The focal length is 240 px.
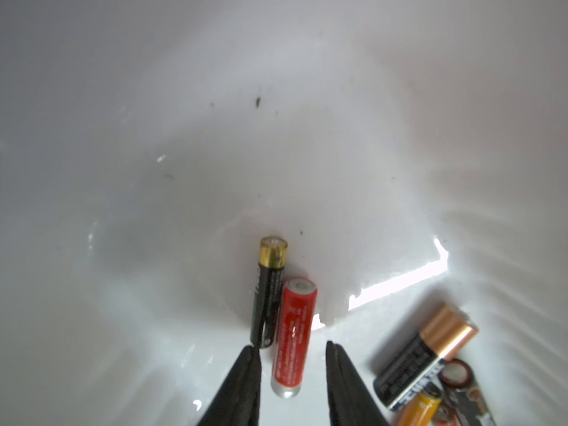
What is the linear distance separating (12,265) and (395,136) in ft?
0.53

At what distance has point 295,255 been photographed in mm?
97

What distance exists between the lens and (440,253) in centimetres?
9.0

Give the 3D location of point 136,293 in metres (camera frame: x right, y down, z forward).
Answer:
(-0.064, 0.033, 0.107)

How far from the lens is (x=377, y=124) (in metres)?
0.08

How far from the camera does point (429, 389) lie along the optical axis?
103mm

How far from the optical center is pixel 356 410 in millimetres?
59

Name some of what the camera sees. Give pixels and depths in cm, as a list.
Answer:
- black-and-gold battery (267, 291): 9.6 cm
- red battery (293, 336): 9.3 cm

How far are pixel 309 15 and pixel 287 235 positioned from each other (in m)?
0.07

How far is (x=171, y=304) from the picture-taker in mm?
108

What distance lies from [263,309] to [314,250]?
3.1 centimetres

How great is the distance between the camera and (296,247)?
96 mm

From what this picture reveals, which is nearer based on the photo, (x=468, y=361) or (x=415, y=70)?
(x=415, y=70)

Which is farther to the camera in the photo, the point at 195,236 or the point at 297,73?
the point at 195,236

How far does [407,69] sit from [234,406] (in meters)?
0.10

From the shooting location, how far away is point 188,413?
12.8 cm

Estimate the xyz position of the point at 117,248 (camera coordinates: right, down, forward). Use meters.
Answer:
(-0.068, 0.014, 0.101)
